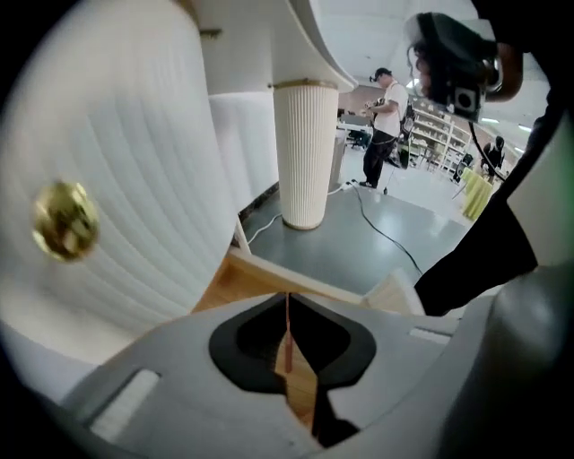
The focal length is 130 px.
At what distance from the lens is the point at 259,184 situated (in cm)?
104.6

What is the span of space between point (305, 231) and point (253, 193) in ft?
1.65

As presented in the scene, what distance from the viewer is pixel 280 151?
2.165ft

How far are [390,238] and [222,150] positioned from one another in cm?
111.6

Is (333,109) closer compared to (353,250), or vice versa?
(333,109)

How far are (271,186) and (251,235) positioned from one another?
569 mm

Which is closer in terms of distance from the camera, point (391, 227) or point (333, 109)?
point (333, 109)

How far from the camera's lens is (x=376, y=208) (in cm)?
95.4

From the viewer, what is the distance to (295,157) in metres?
0.64

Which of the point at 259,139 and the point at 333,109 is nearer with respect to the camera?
the point at 333,109

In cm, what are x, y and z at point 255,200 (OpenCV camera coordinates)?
(-26.6, -23.4, 112.0)

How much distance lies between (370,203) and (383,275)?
0.65 meters

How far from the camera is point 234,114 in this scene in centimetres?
59.3

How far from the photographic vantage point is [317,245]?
768 mm

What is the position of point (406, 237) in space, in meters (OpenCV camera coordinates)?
(0.783, 0.061, 0.709)

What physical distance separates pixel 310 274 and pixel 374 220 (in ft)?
2.06

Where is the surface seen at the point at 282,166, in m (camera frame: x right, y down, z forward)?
(-0.024, -0.339, 0.704)

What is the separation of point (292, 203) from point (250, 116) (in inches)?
24.59

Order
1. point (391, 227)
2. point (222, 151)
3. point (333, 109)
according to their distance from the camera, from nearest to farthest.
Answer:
point (333, 109) → point (222, 151) → point (391, 227)

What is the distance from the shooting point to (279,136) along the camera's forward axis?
61.8 centimetres

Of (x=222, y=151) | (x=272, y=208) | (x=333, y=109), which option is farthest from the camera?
(x=272, y=208)

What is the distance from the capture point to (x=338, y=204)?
1.03 m

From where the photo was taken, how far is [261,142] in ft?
2.89
